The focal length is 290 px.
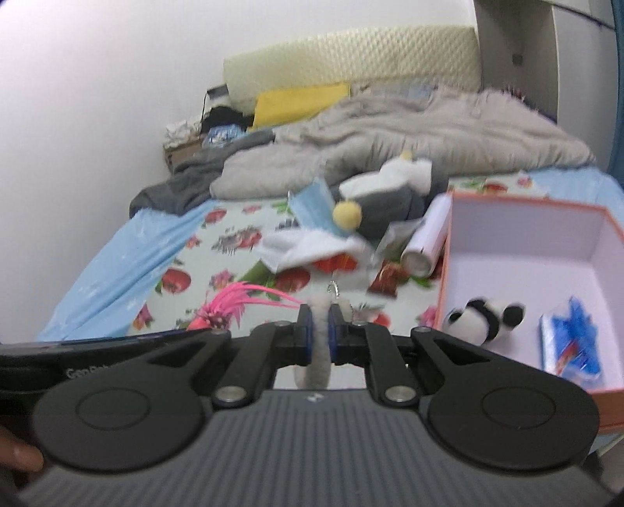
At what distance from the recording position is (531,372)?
5.8cm

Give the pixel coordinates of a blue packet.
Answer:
(569,343)

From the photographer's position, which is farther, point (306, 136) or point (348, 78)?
point (348, 78)

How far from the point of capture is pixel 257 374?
71mm

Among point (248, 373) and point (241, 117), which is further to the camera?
point (241, 117)

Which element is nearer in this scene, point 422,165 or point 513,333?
point 513,333

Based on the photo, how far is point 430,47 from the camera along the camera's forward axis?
4.971ft

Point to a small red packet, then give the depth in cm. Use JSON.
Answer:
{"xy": [386, 277], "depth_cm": 44.4}

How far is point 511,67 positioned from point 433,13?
0.693 metres

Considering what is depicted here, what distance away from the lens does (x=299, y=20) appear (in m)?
1.602

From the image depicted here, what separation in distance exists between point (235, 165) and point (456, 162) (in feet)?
2.259

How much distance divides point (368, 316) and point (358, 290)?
6.0 cm

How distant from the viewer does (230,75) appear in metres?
1.830

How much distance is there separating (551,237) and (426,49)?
1766 mm

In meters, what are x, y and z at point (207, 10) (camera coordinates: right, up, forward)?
(-0.826, 1.770, 1.551)

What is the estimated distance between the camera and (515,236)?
1.352 ft

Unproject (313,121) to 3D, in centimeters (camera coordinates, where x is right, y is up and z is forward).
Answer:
(-1.0, 52.5, 117.8)

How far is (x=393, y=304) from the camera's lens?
425 millimetres

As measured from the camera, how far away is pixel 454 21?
1.423 metres

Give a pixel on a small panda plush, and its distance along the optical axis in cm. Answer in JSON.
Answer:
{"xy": [483, 316], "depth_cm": 30.0}

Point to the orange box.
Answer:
(449, 250)
